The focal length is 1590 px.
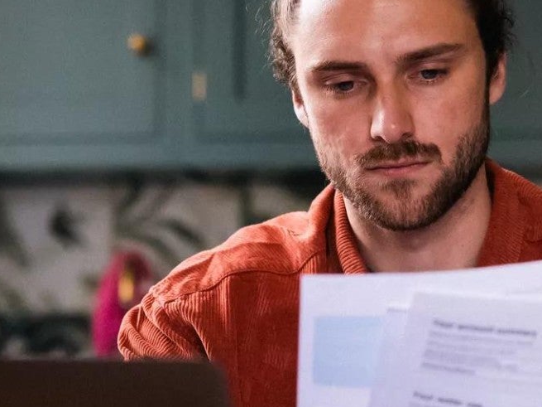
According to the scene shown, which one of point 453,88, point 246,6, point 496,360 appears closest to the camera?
point 496,360

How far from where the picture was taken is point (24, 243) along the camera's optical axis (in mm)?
3736

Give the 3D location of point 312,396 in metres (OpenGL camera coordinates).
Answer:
(0.03, -0.14, -1.13)

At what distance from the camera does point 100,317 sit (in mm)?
3412

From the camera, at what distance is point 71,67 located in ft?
11.1

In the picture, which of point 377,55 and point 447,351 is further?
point 377,55

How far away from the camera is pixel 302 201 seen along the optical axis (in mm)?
3596

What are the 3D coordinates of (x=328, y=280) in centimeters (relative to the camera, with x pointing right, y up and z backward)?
(4, -5, -109)

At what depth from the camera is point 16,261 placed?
3.73m

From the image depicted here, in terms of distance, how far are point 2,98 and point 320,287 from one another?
95.5 inches

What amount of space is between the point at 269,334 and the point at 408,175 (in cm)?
21

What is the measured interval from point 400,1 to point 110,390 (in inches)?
28.8

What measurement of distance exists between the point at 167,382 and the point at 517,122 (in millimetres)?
2400

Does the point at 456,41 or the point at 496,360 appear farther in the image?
the point at 456,41

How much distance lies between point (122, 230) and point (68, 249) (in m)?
0.14

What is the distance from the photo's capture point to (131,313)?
161 cm

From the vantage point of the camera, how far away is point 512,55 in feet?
10.3

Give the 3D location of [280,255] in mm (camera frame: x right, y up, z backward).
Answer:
(10, -52, -1602)

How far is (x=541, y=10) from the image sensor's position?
320 cm

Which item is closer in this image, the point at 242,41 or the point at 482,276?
the point at 482,276

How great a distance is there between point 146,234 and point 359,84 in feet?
7.24

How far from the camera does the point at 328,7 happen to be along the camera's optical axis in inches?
60.1

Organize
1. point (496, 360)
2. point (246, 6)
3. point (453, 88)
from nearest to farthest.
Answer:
point (496, 360), point (453, 88), point (246, 6)
